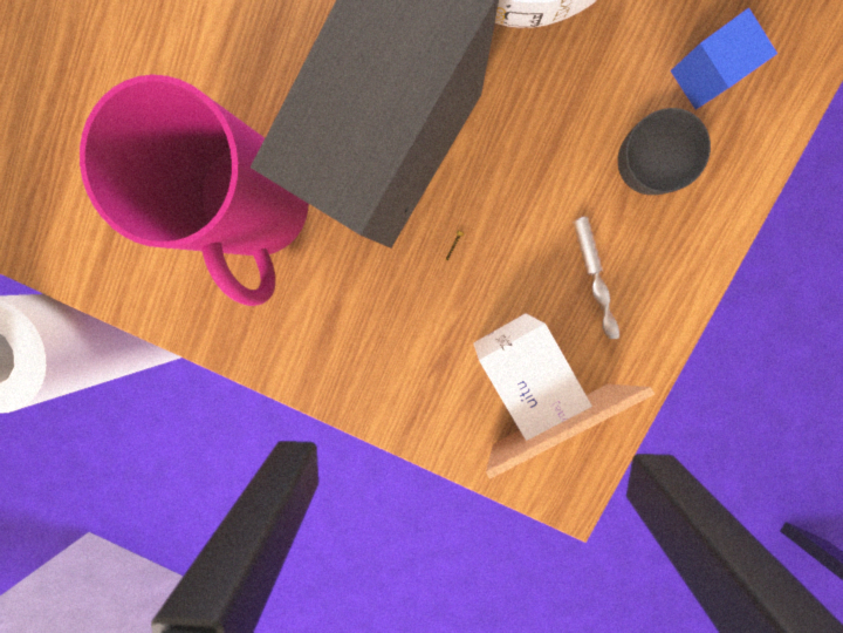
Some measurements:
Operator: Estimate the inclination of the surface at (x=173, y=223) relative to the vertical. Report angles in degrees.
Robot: 0 deg
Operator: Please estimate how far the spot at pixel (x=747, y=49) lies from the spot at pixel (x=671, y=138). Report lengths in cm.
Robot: 5cm
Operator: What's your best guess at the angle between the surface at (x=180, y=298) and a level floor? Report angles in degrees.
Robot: 0 deg
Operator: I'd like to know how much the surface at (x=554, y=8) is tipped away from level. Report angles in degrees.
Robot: 87 deg
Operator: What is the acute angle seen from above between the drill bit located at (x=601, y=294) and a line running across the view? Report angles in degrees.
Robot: 72 deg
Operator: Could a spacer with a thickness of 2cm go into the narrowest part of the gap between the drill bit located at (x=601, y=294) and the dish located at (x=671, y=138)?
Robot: yes
